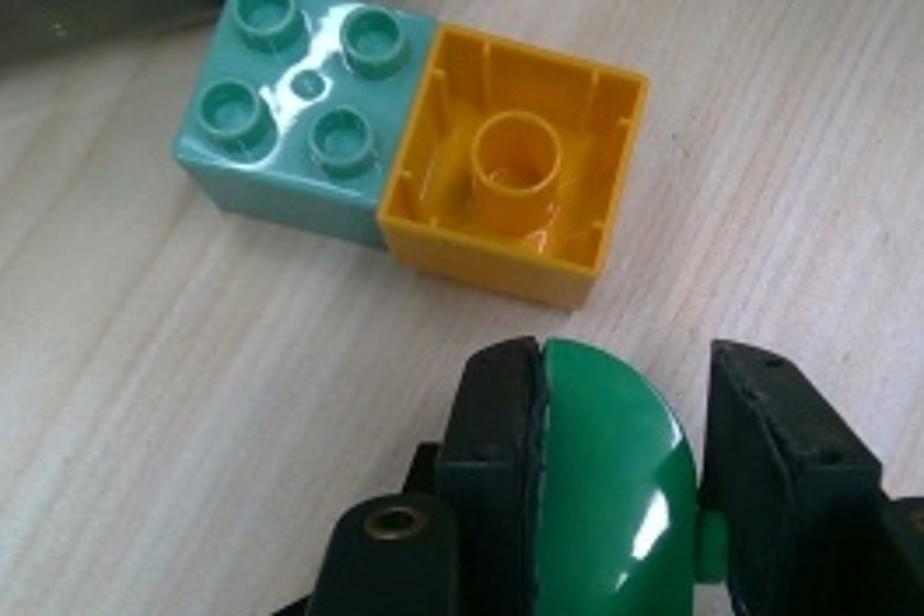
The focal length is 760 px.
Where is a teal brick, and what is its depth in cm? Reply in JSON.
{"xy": [306, 92], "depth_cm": 11.0}
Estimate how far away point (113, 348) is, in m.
0.12
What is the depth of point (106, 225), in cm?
12.4
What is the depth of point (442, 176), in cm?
11.5
